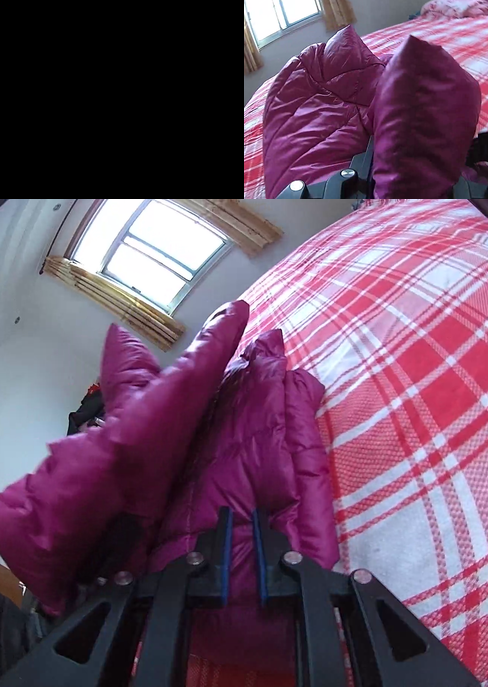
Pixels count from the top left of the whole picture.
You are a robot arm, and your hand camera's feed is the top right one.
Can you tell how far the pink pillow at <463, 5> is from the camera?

Close to 33.1 inches.

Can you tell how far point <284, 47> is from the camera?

Close to 74.2 inches.

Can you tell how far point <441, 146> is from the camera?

Close to 2.9 inches.

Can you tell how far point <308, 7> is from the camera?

Close to 73.2 inches.

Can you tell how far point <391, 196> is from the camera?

Close to 2.7 inches.

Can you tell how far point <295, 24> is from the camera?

Close to 73.0 inches.

